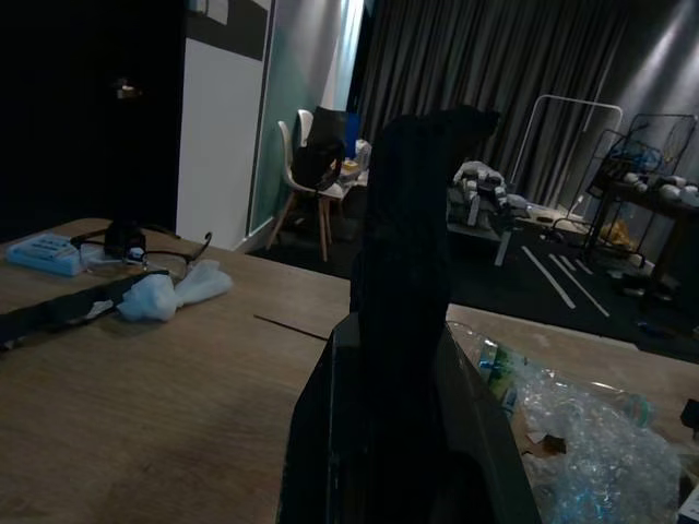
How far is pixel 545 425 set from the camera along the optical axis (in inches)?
13.06

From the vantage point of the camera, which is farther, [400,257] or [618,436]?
[618,436]

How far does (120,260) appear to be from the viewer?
0.556m

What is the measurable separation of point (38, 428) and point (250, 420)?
0.487 feet

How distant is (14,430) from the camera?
0.309m

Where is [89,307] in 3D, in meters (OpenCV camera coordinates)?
(-0.257, 0.051, 0.432)

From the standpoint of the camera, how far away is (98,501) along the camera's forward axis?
0.890ft

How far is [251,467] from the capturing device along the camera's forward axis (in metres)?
0.317

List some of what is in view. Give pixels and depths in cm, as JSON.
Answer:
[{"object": "strip", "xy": [74, 308], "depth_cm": 41.8}]

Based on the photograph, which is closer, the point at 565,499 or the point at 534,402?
the point at 565,499

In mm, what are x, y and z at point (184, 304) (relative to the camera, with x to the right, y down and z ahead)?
(-188, 55, 497)

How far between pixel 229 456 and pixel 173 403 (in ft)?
0.244

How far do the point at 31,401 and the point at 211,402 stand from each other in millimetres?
132

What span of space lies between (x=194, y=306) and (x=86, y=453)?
0.223 m

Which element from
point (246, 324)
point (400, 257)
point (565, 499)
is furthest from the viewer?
point (246, 324)

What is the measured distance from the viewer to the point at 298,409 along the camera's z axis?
0.073m

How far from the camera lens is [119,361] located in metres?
0.396

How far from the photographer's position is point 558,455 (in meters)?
0.306
